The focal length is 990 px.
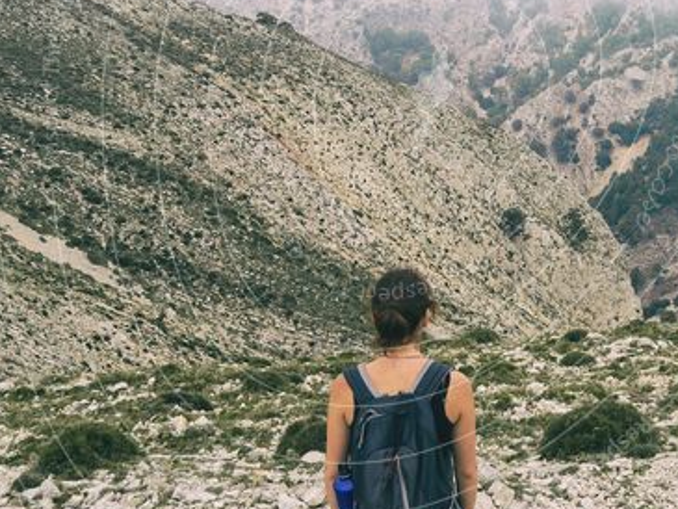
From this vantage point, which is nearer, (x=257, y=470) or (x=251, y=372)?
(x=257, y=470)

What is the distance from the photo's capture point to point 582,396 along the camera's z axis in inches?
843

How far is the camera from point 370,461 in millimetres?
6214

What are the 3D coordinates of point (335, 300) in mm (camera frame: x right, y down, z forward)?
(-141, 2397, 54142)

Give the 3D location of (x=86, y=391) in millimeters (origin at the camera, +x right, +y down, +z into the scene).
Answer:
(-6613, 3541, 27434)

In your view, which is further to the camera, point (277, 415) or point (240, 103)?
point (240, 103)

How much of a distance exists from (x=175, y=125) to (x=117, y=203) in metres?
9.64

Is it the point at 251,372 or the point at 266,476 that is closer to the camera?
the point at 266,476

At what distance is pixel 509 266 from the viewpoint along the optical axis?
71177mm

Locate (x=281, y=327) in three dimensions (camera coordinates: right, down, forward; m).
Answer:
(-2.83, 3.62, 51.02)

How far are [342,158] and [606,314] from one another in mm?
26247

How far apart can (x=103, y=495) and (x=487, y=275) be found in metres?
52.0

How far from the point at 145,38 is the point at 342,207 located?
64.7 feet

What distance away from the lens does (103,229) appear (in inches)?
2018

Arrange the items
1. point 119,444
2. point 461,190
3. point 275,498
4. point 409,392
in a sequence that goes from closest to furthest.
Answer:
point 409,392
point 275,498
point 119,444
point 461,190

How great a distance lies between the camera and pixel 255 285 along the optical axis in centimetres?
5338

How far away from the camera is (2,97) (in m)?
56.1

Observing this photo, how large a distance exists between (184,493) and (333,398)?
10457 millimetres

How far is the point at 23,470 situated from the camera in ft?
60.4

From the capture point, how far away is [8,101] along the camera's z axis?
56040 mm

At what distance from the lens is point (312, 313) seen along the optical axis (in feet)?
173

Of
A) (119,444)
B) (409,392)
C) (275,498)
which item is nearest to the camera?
(409,392)

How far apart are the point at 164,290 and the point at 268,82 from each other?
26521 millimetres
